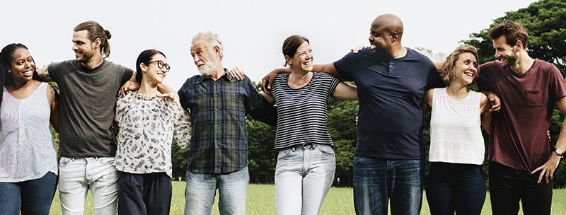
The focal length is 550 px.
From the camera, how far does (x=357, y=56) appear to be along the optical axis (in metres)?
5.27

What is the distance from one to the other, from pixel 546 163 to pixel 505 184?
17.2 inches

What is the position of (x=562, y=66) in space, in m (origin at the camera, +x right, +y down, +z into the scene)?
(13.52, -2.00, 26.80)

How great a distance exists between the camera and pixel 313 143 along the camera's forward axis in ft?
16.7

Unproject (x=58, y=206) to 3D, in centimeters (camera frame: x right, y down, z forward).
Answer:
(-460, 202, 1136)

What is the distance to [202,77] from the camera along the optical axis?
218 inches

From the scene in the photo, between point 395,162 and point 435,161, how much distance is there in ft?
1.29

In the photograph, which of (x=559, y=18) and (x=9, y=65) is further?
(x=559, y=18)

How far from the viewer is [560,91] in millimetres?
5266

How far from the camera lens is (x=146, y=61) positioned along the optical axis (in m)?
5.33

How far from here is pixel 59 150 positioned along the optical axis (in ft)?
18.1

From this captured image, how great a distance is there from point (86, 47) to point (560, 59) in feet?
86.7

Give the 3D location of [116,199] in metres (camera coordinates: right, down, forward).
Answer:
(-1.62, 0.89, 5.39)

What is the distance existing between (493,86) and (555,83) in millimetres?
553

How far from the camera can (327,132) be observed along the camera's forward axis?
5184 mm

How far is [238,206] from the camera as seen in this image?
5.34 m

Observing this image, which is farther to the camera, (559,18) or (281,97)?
(559,18)

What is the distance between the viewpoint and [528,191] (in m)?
5.27

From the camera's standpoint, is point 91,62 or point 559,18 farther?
point 559,18

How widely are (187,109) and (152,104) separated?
480 millimetres

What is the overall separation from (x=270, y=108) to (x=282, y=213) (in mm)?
1131
